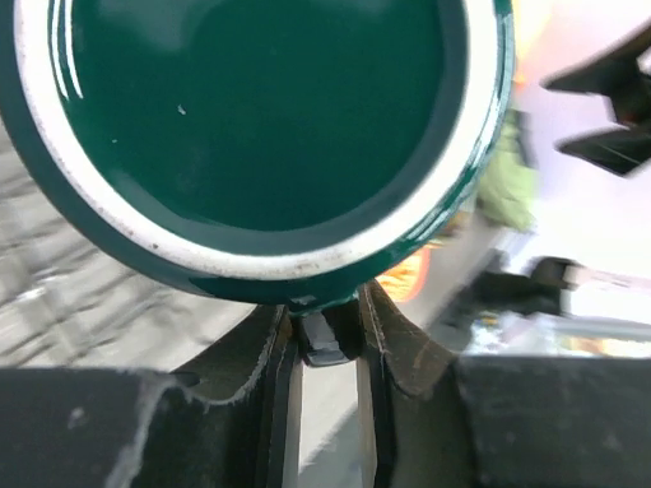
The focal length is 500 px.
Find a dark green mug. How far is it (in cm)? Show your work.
Pixel: (256, 100)
Edge pixels: (0, 110), (503, 110)
Size in the image = 503 - 0 = 503 px
Physical size ~ 9.7 cm
Depth = focal length * physical size / size in the image = 500 * 9.7 / 503 = 9.6 cm
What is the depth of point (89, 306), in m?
0.35
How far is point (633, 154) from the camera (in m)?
0.47
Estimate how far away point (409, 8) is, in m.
0.10
